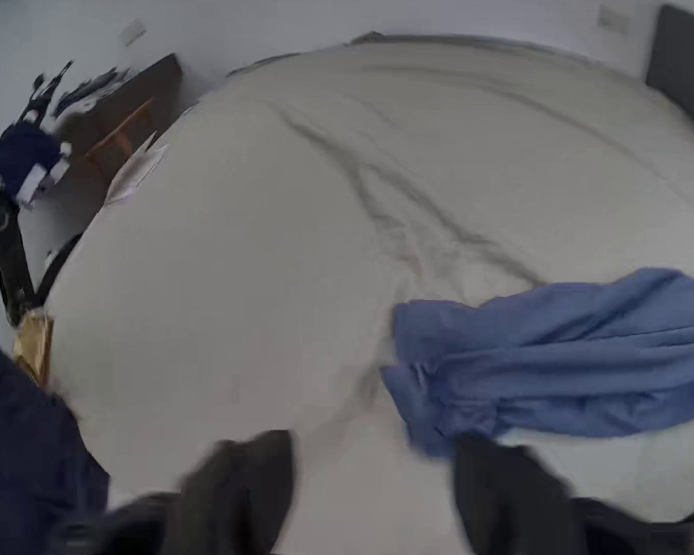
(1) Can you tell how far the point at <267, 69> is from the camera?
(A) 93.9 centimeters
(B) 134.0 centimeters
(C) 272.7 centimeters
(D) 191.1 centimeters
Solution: (A) 93.9 centimeters
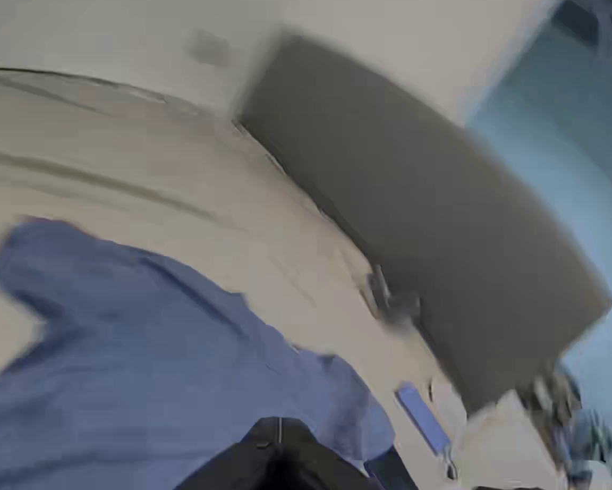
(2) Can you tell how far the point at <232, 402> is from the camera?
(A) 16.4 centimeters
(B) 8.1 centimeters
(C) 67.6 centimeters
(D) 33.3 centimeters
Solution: (D) 33.3 centimeters
